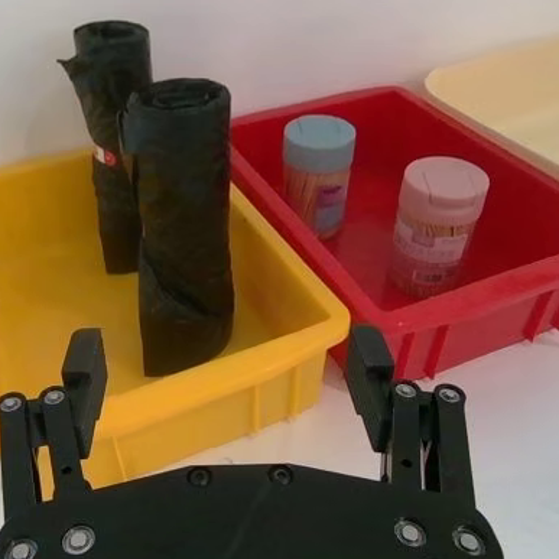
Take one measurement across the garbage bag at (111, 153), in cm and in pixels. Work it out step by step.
Actual span ≈ 16.7 cm
Opposite edges: (102, 22), (120, 272)
Span in pixels = √((120 - 102)² + (272 - 22)²) = 251 px
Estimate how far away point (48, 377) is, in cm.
35.1
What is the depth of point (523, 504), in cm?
27.8
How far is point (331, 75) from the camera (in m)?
0.467
